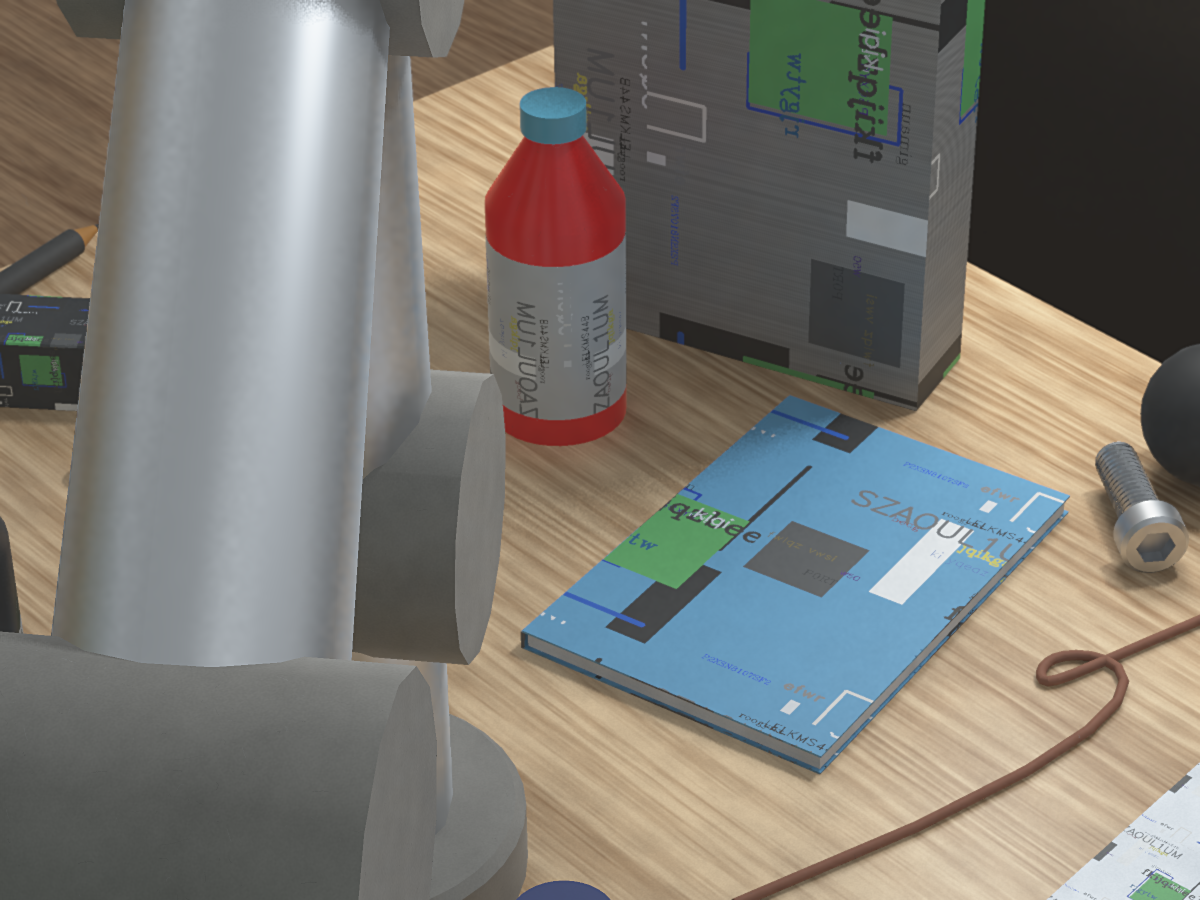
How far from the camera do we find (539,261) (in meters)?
1.384

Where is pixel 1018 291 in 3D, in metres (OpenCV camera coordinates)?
(0.213, -0.081, 1.551)

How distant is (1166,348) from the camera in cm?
179.2

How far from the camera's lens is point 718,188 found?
145.1 cm

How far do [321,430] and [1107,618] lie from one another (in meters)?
0.594

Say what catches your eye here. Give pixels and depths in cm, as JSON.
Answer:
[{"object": "bolt", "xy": [1140, 512], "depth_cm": 134.2}, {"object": "bottle", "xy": [557, 279], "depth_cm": 138.8}]

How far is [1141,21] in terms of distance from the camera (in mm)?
1707

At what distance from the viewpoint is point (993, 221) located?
186.5cm

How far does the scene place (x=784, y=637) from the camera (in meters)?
1.303

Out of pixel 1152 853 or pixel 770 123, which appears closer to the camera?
pixel 1152 853

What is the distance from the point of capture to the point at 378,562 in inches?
41.30

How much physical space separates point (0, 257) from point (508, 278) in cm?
181.9

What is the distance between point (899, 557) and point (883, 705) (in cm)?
9.3

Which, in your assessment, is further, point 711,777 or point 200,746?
point 711,777

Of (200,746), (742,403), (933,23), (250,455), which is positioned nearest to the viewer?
(200,746)

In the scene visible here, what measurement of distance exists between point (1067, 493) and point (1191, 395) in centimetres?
7.6

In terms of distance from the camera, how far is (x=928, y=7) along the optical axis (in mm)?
1343

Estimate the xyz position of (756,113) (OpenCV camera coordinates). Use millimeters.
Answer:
(73, -156, 1418)
